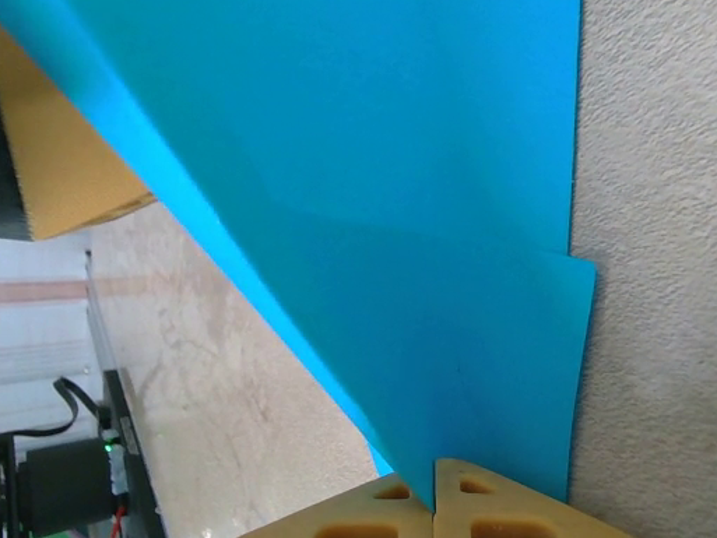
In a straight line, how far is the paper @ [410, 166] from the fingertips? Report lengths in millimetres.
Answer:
Approx. 54 millimetres
